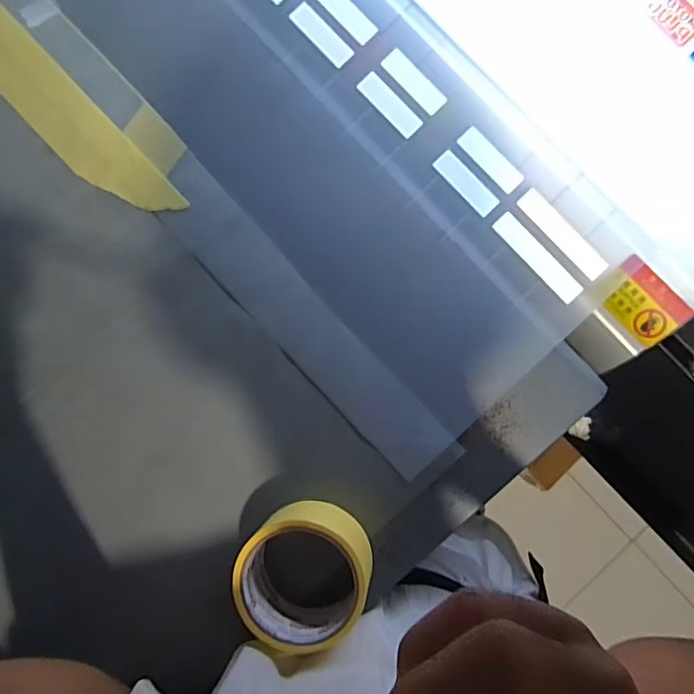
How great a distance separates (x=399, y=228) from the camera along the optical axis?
38.9 centimetres

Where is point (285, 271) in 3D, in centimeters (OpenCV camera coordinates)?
(-4.6, -5.5, 39.7)

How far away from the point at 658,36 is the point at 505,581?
0.51m

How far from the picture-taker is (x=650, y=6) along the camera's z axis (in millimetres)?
391

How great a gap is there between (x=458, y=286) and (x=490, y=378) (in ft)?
0.23

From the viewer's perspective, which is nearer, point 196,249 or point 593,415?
point 196,249

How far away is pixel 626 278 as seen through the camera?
378mm

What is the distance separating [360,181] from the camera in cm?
39.6

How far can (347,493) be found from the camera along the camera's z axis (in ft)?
1.27

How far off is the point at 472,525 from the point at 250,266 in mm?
403

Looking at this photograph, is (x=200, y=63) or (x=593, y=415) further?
(x=593, y=415)

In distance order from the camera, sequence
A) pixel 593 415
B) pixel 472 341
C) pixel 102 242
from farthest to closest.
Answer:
pixel 593 415, pixel 102 242, pixel 472 341

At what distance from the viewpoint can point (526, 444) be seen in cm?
37.1

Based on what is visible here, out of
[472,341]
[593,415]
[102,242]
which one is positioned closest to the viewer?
[472,341]

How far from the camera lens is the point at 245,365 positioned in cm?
40.0

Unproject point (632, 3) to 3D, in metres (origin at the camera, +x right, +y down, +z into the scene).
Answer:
(0.211, -0.251, 0.392)

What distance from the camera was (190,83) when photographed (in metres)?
0.41

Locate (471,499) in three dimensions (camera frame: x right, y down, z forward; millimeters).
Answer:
(93, 115, 380)

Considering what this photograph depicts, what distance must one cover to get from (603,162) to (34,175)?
1.415 ft

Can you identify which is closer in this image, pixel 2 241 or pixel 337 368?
pixel 337 368

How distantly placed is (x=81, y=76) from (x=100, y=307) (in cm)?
17.8

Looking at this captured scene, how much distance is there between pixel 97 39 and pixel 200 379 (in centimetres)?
27.0

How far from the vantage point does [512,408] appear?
37.5 cm
